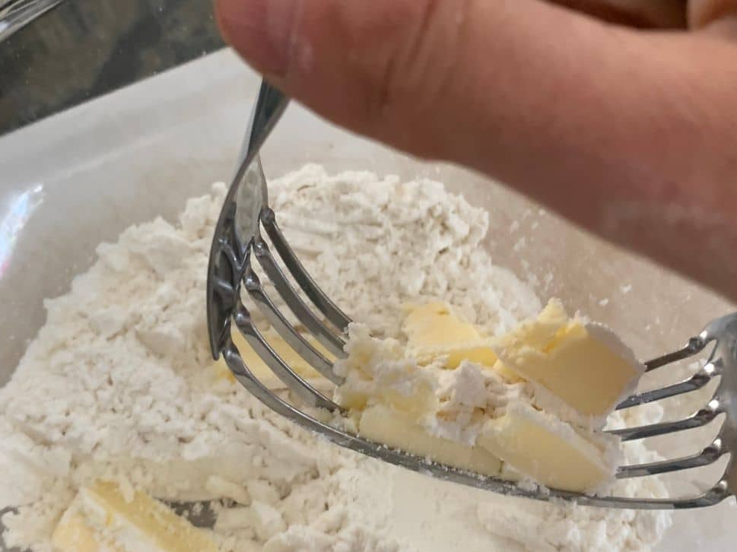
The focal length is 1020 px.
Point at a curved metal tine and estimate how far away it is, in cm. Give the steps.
Pixel: (448, 471)
Edge pixels: (225, 361), (722, 499)
Span in the image = sqrt((722 - 225)**2 + (499 - 361)**2) = 516 px
Actual span ~ 9.3 cm
Depth = focal length * actual span / span in the image = 1020 * 9.3 / 516 = 18.4 cm
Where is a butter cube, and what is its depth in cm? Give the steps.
Pixel: (571, 364)
Edge pixels: (511, 333), (630, 393)
Span in the image = sqrt((630 - 511)**2 + (393 - 333)**2) = 133 px
Actual span ~ 2.3 cm
Depth = focal length * actual span / span in the image = 1020 * 2.3 / 133 = 17.6 cm
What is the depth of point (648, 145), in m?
0.123
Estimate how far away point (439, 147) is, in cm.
13.0
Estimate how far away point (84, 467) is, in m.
0.192
